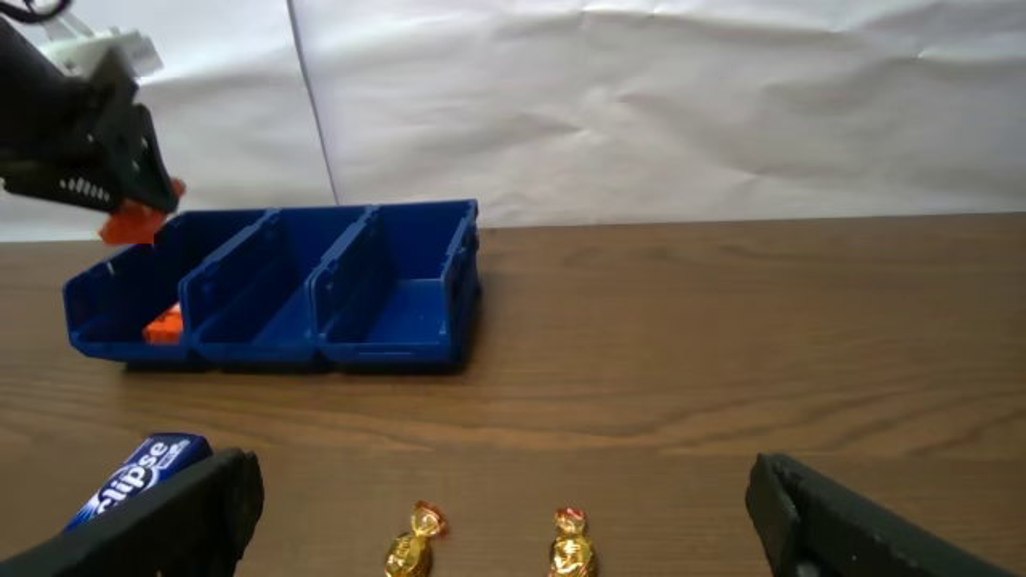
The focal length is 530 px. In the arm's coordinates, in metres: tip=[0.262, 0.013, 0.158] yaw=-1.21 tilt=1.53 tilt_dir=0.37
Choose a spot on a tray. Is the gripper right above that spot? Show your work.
Tray: pixel (401, 305)
Going straight down, the gripper lands: below the image
Offset right in the image ≈ -0.122 m
Offset up in the image ≈ 0.335 m
Image right, in the arm's axes = (cos(yaw), sin(yaw)) = (cos(-1.21), sin(-1.21)) = (0.353, -0.936)
Image up, in the arm's axes = (-sin(yaw), cos(yaw)) = (0.936, 0.353)
Move = offset right × image right + offset up × image up = -0.122 × (0.353, -0.936) + 0.335 × (0.936, 0.353) = (0.270, 0.232) m
New position = tip + move = (0.262, 0.013) + (0.270, 0.232) = (0.532, 0.245) m
Length of the move = √(0.270² + 0.232²) = 0.356 m
Lined up (within 0.02 m)? 0.356 ≥ 0.02, so no
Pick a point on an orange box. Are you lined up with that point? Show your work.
Orange box: pixel (132, 225)
Going straight down, the gripper lands: below the image
Offset right in the image ≈ -0.298 m
Offset up in the image ≈ 0.288 m
Image right, in the arm's axes = (cos(yaw), sin(yaw)) = (cos(-1.21), sin(-1.21)) = (0.353, -0.936)
Image up, in the arm's axes = (-sin(yaw), cos(yaw)) = (0.936, 0.353)
Move = offset right × image right + offset up × image up = -0.298 × (0.353, -0.936) + 0.288 × (0.936, 0.353) = (0.164, 0.381) m
New position = tip + move = (0.262, 0.013) + (0.164, 0.381) = (0.426, 0.394) m
Length of the move = √(0.164² + 0.381²) = 0.415 m
Lined up (within 0.02 m)? 0.415 ≥ 0.02, so no
